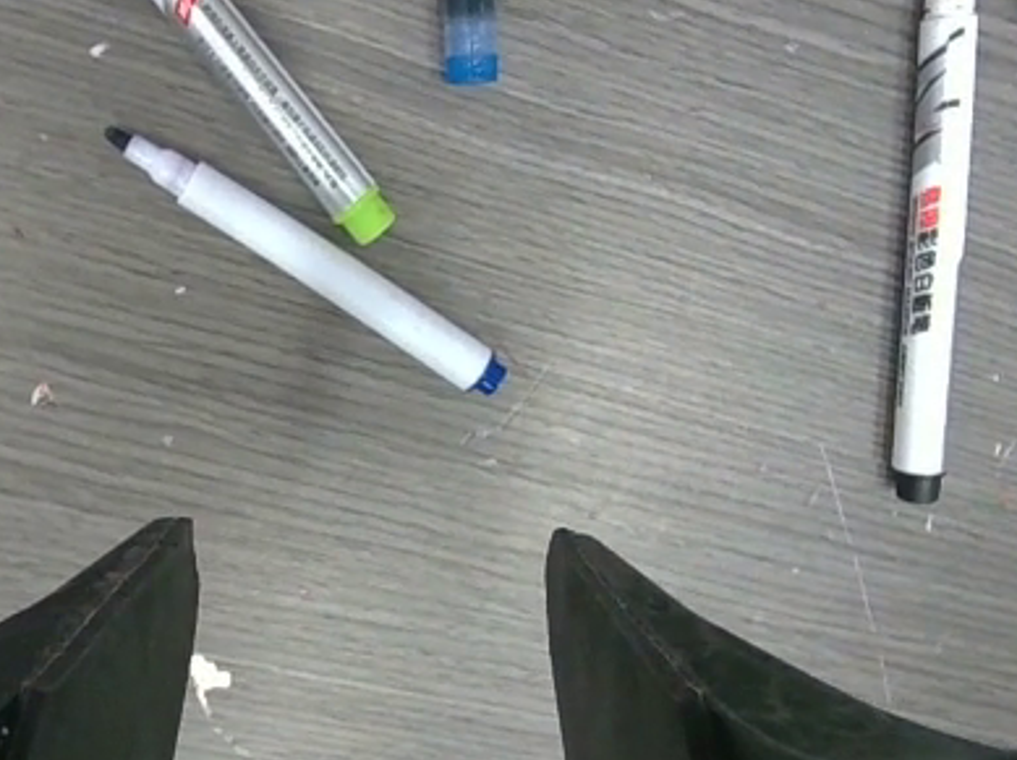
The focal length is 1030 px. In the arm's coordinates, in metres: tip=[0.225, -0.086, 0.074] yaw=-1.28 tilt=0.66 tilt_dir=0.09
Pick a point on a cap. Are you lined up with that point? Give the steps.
Cap: pixel (367, 218)
Going straight down, the gripper lands at: (323, 442)
Error right in the image ≈ 0.007 m
Error up in the image ≈ 0.045 m
Image right, in the arm's axes = (cos(yaw), sin(yaw)) = (cos(-1.28), sin(-1.28)) = (0.287, -0.958)
Image up, in the arm's axes = (-sin(yaw), cos(yaw)) = (0.958, 0.287)
Move = error right × image right + error up × image up = 0.007 × (0.287, -0.958) + 0.045 × (0.958, 0.287) = (0.045, 0.006) m
New position = tip + move = (0.225, -0.086) + (0.045, 0.006) = (0.270, -0.080) m
Length of the move = √(0.045² + 0.006²) = 0.045 m
Lined up (within 0.02 m)? 0.045 ≥ 0.02, so no
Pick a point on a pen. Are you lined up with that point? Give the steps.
Pen: pixel (205, 191)
Going straight down, the gripper lands at: (323, 442)
Error right in the image ≈ -0.022 m
Error up in the image ≈ 0.049 m
Image right, in the arm's axes = (cos(yaw), sin(yaw)) = (cos(-1.28), sin(-1.28)) = (0.287, -0.958)
Image up, in the arm's axes = (-sin(yaw), cos(yaw)) = (0.958, 0.287)
Move = error right × image right + error up × image up = -0.022 × (0.287, -0.958) + 0.049 × (0.958, 0.287) = (0.041, 0.035) m
New position = tip + move = (0.225, -0.086) + (0.041, 0.035) = (0.266, -0.051) m
Length of the move = √(0.041² + 0.035²) = 0.054 m
Lined up (within 0.02 m)? 0.054 ≥ 0.02, so no
